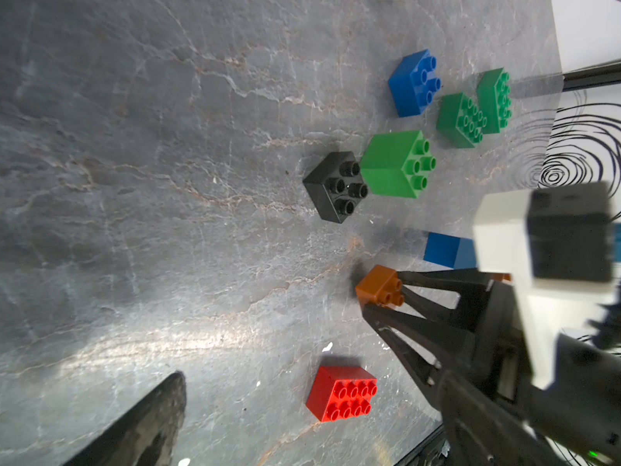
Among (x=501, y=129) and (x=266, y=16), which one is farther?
(x=501, y=129)

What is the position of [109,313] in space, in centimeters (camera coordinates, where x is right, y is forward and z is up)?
(-8.7, 11.2, -3.3)

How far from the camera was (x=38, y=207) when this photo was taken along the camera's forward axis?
93 mm

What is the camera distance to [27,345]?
0.097 meters

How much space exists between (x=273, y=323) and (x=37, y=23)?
161 mm

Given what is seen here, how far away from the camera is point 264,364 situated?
0.173 metres

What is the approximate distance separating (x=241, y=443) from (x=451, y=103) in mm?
323

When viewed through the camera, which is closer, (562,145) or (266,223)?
(266,223)

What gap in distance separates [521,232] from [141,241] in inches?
6.41

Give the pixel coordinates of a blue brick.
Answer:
[414,82]

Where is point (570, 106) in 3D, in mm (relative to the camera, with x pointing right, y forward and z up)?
(640, 645, 290)

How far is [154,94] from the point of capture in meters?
0.109

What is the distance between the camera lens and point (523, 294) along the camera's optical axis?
121 millimetres

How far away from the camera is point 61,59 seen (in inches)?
3.56

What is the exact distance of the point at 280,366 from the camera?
18.3 cm

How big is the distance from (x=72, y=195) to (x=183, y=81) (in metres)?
0.062

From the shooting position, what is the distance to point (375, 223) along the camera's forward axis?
0.226 metres

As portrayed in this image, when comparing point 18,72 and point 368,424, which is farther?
point 368,424
